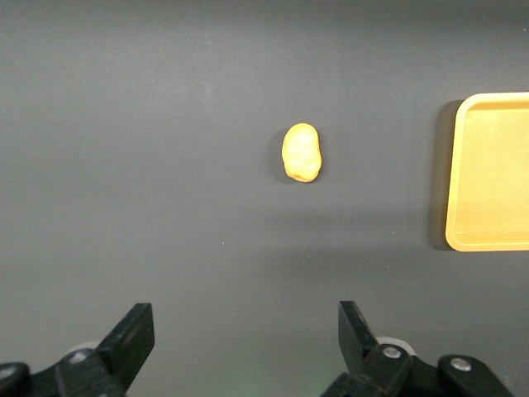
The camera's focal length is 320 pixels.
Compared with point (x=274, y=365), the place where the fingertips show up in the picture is higher.
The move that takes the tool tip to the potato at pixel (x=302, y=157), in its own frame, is 6.4 cm to the right, 10.2 cm up and 34.4 cm forward.
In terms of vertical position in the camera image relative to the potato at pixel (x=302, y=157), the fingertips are further down.
